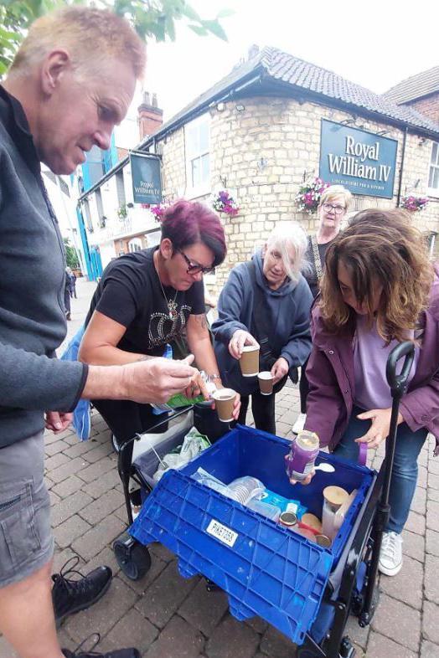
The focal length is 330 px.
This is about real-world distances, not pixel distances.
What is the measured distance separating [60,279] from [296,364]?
1.73 meters

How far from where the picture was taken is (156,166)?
10.4 m

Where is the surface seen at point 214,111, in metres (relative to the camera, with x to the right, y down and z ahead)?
(-0.13, -5.16, 7.74)

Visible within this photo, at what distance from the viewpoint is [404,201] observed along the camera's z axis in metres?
9.71

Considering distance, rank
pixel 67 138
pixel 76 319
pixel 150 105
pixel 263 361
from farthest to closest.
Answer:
pixel 150 105
pixel 76 319
pixel 263 361
pixel 67 138

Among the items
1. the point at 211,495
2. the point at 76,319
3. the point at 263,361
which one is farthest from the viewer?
the point at 76,319

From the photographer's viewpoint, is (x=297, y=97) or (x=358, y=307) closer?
(x=358, y=307)

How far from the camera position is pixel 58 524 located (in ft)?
7.11

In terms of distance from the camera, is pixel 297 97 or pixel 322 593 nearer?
pixel 322 593

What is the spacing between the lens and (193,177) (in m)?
9.35

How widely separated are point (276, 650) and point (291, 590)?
0.69 meters

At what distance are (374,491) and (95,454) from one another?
245cm

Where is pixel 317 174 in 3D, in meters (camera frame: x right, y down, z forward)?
(2.36, -3.74, 7.89)

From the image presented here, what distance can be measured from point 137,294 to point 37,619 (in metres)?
1.28

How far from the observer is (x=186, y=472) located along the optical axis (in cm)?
153

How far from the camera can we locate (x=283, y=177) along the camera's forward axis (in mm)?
7574

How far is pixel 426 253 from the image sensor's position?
1.33 meters

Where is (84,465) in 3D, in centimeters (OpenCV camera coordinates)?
(-116, 117, 278)

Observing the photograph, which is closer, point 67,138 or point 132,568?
point 67,138

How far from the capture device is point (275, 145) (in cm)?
739

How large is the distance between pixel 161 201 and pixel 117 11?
10515 mm

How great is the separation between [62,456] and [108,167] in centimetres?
1988

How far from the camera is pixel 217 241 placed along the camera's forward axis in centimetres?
167
